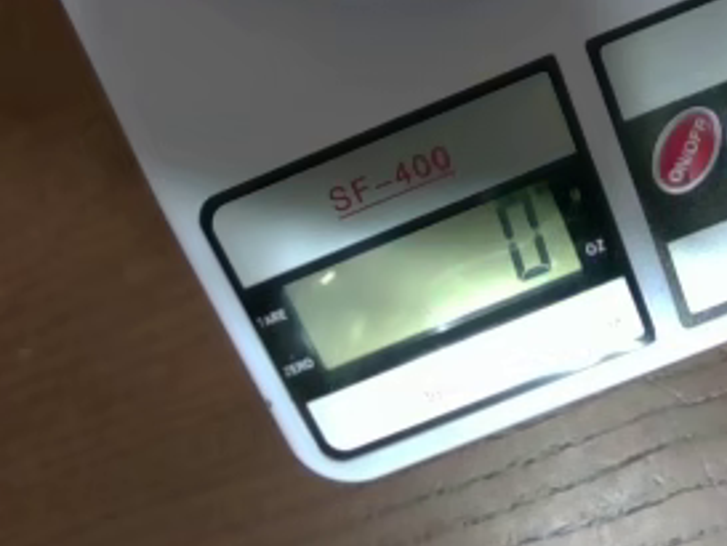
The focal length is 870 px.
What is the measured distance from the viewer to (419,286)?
0.159 meters

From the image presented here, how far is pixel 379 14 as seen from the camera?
147mm

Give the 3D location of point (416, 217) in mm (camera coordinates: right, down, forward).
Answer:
(10, -10, 156)

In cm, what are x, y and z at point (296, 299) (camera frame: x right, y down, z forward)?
(-1.1, 0.5, 16.2)

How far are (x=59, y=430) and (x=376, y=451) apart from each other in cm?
7.1

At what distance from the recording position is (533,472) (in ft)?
0.594

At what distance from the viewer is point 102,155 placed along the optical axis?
18.3 centimetres

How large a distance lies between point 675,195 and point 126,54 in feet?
0.318

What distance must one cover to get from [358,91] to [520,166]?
0.031 meters

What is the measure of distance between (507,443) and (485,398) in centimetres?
2.3

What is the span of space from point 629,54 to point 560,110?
0.015m

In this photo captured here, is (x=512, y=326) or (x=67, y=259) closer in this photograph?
(x=512, y=326)

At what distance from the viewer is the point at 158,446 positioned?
19.2cm

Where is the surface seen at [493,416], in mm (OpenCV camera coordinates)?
(25, 28, 165)

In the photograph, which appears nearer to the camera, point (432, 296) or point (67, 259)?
point (432, 296)

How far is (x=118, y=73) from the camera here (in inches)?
6.13

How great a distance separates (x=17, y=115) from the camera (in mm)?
184

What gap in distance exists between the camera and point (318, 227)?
0.158 metres

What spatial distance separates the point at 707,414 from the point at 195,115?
0.116m

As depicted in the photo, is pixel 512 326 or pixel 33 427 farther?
pixel 33 427

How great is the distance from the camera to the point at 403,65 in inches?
5.86
